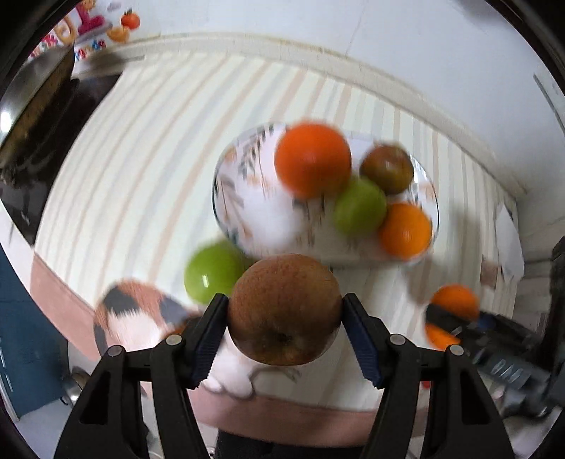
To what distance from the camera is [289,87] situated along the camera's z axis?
0.28 metres

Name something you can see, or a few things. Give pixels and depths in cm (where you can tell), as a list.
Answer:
- dark appliance (42,141)
- calico cat (141,317): 20.7 cm
- brown fruit (284,307): 8.6 cm
- brownish fruit (387,168): 20.0 cm
- patterned bowl (247,204): 23.2 cm
- green apple (360,208): 19.4 cm

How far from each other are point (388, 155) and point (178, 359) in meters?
0.24

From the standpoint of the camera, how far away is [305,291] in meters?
0.09

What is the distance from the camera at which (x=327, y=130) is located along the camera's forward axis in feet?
0.60

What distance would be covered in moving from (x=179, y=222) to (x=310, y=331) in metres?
0.20

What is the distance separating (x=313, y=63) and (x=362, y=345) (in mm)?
389

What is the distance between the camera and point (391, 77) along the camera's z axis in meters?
0.25

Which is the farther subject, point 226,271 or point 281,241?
point 281,241

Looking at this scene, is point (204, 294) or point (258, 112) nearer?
point (204, 294)

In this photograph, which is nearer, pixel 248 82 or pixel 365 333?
pixel 365 333

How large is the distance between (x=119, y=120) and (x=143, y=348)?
13.83 inches

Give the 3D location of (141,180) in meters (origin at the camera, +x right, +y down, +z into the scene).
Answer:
(-0.189, -0.078, 0.233)

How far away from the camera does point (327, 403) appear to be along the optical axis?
0.21 meters

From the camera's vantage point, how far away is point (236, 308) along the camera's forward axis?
94 mm

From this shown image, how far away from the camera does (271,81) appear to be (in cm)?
27.6

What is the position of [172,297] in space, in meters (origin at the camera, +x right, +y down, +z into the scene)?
(-0.126, 0.066, 0.216)

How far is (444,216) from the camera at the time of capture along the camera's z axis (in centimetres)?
26.9
